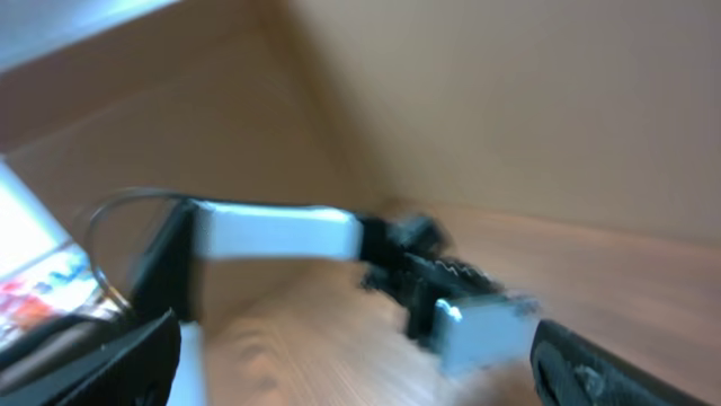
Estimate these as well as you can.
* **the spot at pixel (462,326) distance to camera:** 35.2 cm
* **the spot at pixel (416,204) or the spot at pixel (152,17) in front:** The spot at pixel (152,17)
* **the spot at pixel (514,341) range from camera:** 40.0 cm
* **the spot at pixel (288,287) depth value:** 99.2 cm
